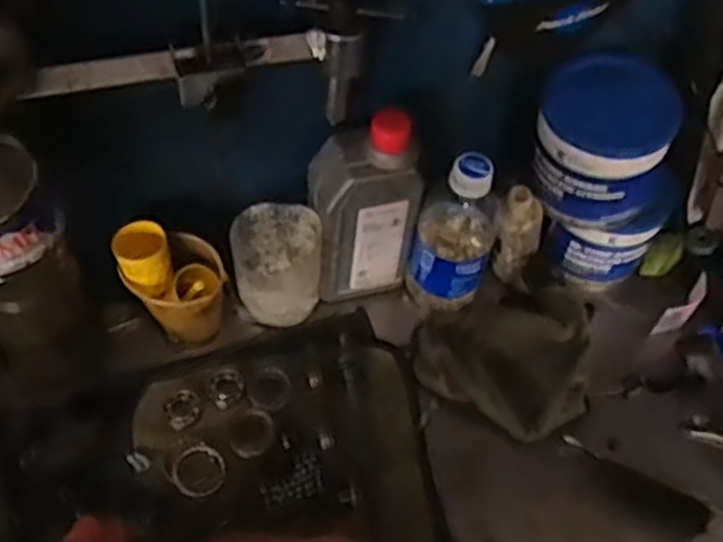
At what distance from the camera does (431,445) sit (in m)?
0.658

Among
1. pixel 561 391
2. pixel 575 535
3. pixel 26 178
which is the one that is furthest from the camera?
pixel 561 391

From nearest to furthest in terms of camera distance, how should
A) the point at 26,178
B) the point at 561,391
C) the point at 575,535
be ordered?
the point at 26,178
the point at 575,535
the point at 561,391

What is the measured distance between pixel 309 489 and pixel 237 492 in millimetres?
54

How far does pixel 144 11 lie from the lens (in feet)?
1.652

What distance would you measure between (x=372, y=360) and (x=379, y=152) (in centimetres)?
17.7

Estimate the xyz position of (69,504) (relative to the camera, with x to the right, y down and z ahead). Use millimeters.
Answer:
(-215, 172, 613)

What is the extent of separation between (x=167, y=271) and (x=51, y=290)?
0.086m

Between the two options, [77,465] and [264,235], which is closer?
[77,465]

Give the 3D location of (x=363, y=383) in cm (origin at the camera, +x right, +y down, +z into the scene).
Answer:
(0.1, 9.1, 68.1)

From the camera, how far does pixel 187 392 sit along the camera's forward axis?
0.665 m

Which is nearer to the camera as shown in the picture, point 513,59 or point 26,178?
point 26,178

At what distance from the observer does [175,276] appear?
0.660m

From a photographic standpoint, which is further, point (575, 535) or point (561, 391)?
point (561, 391)

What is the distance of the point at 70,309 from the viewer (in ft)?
2.015

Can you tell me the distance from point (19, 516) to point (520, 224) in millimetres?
445

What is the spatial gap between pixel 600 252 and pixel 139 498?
426mm

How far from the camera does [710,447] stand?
0.676 m

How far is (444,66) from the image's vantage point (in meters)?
0.655

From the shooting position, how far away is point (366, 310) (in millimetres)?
735

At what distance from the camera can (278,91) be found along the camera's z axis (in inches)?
25.79

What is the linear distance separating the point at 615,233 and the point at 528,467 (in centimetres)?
20.9

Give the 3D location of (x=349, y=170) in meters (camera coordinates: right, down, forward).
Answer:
(-0.009, -0.075, 0.626)
